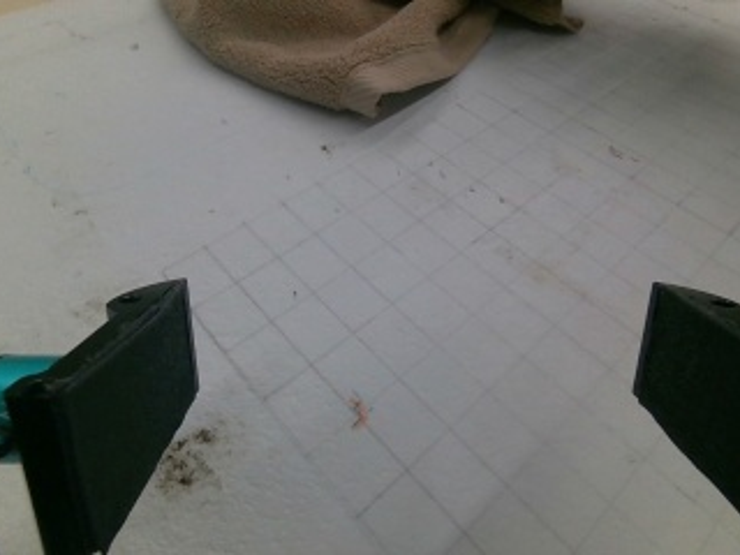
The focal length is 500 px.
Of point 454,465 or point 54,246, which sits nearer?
point 454,465

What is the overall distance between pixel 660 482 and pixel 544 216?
0.12 meters

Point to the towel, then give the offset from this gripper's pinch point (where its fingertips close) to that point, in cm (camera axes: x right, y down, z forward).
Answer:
[338, 47], offset (-2.6, -13.5, 16.3)

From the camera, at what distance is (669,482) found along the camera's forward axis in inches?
6.09

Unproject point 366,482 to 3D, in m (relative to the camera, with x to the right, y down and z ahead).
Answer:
(-0.001, 0.062, 0.152)

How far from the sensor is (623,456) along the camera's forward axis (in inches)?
6.27

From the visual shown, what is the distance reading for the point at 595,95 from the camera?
286 mm

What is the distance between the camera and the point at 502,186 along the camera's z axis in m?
0.24

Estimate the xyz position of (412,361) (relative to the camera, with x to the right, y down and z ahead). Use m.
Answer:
(0.015, 0.030, 0.178)

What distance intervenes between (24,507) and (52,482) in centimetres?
10.9

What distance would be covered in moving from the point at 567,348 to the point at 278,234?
12.3cm

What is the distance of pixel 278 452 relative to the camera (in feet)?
0.51

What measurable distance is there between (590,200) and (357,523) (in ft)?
0.57

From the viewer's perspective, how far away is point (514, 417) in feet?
0.55

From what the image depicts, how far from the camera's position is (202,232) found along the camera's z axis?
0.21 metres

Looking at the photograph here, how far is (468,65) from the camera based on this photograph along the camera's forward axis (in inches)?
11.87

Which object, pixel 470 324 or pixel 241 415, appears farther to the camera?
pixel 470 324

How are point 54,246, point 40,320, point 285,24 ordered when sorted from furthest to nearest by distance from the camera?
point 285,24 → point 54,246 → point 40,320
